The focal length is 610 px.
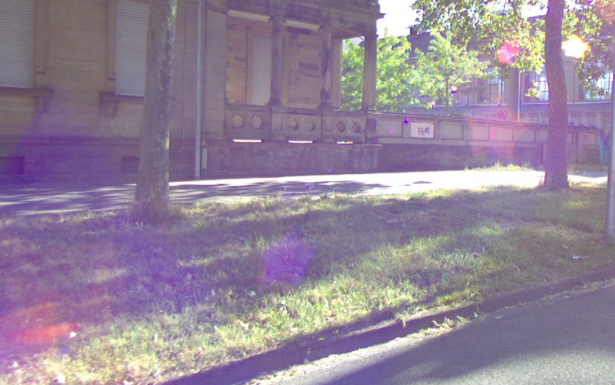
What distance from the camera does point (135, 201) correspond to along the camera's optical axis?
321 inches

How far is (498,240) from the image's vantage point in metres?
7.57

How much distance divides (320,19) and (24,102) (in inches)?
307

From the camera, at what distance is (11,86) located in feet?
39.4

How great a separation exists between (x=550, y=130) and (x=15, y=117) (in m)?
11.8

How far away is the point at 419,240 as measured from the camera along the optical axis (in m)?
7.40

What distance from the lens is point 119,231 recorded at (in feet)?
23.9

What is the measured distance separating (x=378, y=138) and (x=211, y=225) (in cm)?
1076

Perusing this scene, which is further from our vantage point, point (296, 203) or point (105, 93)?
point (105, 93)

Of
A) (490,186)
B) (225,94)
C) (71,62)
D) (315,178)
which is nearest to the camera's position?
(71,62)

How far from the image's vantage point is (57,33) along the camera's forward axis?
12552mm

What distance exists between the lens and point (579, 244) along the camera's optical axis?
23.0ft

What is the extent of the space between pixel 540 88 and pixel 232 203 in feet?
44.3

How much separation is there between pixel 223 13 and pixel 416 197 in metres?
6.60

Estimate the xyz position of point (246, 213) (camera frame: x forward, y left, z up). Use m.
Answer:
(9.14, 0.89, -0.30)

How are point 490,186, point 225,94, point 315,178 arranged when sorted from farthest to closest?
point 225,94, point 315,178, point 490,186

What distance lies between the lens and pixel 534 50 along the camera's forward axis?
17.6m

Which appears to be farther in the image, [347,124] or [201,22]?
[347,124]

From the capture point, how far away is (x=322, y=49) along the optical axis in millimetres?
16777

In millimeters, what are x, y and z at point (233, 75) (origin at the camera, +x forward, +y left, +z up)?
(17127, 2065, 3165)

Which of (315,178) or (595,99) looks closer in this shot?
(315,178)

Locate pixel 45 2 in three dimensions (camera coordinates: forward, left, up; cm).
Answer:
(1233, 522, 367)

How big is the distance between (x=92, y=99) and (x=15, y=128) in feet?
5.17
